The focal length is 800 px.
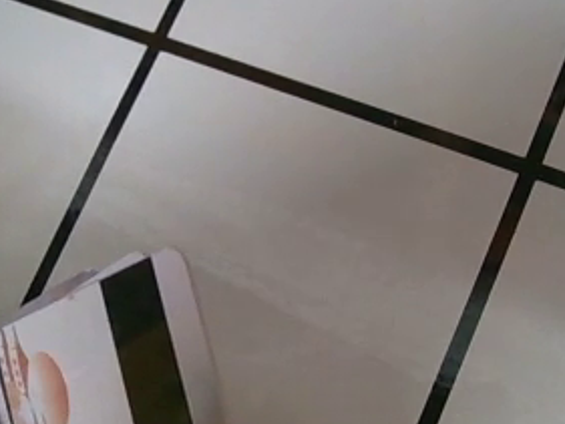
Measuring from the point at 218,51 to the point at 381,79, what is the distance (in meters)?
0.04

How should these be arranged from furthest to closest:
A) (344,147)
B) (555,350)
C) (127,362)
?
(344,147) → (555,350) → (127,362)

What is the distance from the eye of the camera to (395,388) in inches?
6.90

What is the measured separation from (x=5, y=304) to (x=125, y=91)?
6.3 centimetres

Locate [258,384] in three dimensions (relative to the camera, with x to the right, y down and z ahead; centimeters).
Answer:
(-0.6, 4.0, 18.1)

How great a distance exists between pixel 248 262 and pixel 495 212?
5.8 cm

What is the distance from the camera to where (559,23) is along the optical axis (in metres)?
0.19

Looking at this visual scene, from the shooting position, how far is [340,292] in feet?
0.60

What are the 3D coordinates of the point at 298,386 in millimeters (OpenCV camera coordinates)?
(4, 40, 179)

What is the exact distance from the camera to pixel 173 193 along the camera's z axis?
19.8cm

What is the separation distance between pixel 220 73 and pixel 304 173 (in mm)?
36

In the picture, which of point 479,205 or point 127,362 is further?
point 479,205

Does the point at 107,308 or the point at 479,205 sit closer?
the point at 107,308

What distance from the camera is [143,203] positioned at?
7.81 inches

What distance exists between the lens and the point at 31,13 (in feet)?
0.72

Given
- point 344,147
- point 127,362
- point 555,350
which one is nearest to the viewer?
point 127,362

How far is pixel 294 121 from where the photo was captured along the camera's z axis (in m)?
0.20

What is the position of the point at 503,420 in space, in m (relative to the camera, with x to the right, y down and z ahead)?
(0.047, 0.045, 0.169)

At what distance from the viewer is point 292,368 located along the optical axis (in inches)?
7.12

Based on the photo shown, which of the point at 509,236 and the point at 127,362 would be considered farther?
the point at 509,236

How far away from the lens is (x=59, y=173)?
205mm

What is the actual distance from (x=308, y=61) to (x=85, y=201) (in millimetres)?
67
